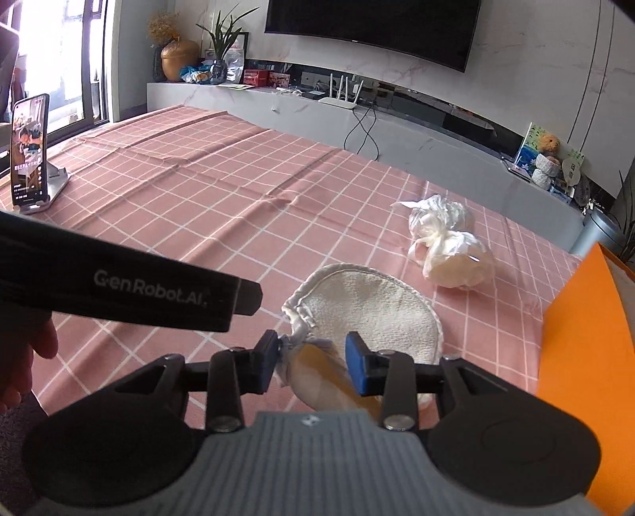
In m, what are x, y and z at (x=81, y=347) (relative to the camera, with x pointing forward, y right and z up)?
(0.174, -0.183, -0.063)

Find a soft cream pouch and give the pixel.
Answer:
(322, 377)

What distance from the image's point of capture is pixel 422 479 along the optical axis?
4.0 centimetres

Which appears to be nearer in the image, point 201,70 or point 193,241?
point 193,241

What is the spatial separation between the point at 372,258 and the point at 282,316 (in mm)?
124

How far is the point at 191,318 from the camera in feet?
0.30

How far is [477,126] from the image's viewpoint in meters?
1.33

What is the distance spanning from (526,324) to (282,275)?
10.87 inches

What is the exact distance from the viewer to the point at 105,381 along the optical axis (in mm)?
162

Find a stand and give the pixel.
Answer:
[58,187]

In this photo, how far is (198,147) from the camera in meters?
0.48

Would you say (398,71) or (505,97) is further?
(398,71)

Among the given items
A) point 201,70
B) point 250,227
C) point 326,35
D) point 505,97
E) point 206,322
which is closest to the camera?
point 206,322

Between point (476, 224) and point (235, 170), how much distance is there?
386mm

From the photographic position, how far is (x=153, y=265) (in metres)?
0.08

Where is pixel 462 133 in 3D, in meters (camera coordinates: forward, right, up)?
(1.398, 0.835, 0.752)

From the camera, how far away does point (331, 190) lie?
1.358 feet

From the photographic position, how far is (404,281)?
11.43 inches

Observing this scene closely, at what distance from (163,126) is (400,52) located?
1.39m
